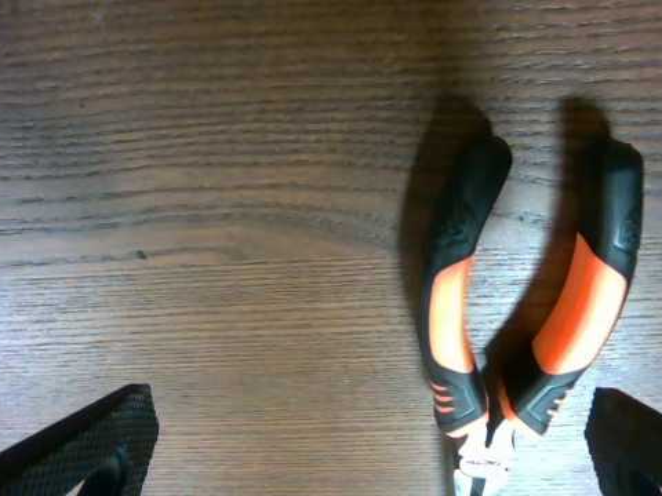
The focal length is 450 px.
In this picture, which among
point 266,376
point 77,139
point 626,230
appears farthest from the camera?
point 266,376

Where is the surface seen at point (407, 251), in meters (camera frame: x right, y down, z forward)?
(0.022, 0.001, 0.123)

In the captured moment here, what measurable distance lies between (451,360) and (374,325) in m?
0.027

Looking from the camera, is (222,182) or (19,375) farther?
(19,375)

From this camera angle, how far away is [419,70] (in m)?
0.100

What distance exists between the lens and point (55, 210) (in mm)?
128

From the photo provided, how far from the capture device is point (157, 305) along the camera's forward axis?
140mm

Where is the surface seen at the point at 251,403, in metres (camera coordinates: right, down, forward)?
(-0.027, 0.054, 0.158)

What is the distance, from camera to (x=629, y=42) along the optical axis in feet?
0.303

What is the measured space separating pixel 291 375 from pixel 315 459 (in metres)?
0.043

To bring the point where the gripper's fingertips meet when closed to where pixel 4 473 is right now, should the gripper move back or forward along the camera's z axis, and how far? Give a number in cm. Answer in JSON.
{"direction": "back", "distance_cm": 3.1}

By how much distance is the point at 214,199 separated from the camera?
0.398ft

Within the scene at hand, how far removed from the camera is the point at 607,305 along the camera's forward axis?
0.344 ft

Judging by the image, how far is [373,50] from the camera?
10.0 cm

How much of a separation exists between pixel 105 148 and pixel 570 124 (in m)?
0.115

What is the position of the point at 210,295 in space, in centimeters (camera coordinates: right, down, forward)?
(-3.5, 1.4, 13.7)

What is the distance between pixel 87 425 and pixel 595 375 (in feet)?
0.463

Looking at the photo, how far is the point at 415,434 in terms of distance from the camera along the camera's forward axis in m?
0.159

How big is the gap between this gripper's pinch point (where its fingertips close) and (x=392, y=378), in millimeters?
54

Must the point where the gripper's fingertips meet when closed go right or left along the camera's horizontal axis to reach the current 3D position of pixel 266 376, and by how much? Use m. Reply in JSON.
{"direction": "left", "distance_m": 0.029}

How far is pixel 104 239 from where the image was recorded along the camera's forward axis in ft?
0.429

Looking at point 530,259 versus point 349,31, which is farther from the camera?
point 530,259

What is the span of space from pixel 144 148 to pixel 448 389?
0.340 feet

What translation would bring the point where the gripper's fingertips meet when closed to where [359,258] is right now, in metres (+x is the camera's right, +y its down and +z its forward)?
(0.000, -0.032, 0.031)

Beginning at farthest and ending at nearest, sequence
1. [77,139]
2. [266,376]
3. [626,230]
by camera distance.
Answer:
1. [266,376]
2. [77,139]
3. [626,230]

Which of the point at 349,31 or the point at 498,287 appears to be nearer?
the point at 349,31

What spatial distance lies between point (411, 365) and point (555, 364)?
0.145 ft
